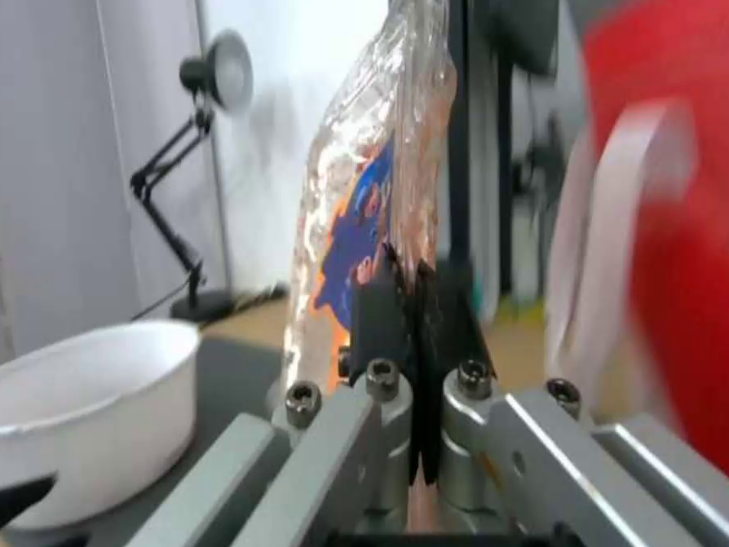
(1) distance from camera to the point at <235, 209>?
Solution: 110.9 centimetres.
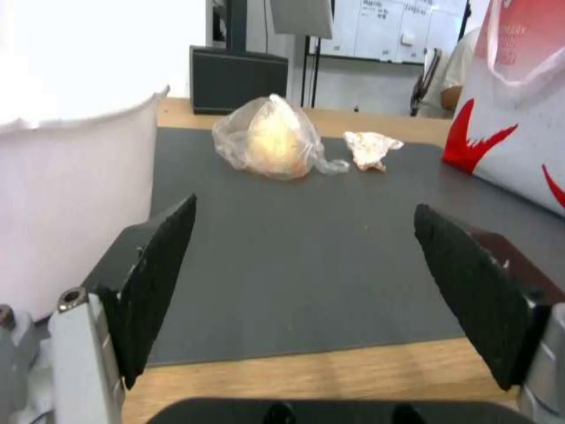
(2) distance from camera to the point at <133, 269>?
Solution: 8.2 centimetres.
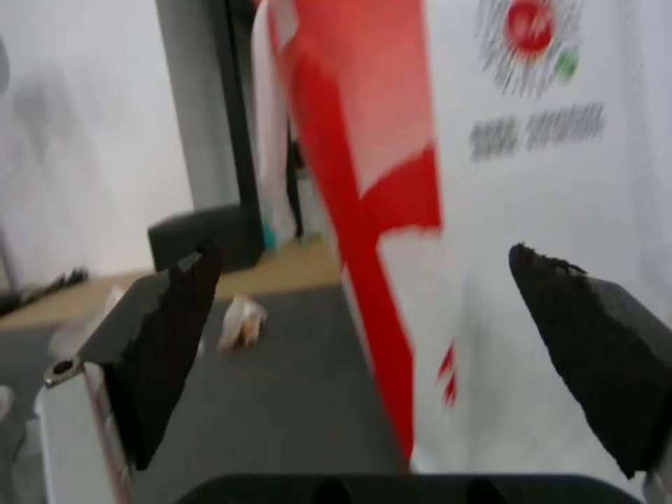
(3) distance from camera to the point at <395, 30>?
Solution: 15.5 centimetres.
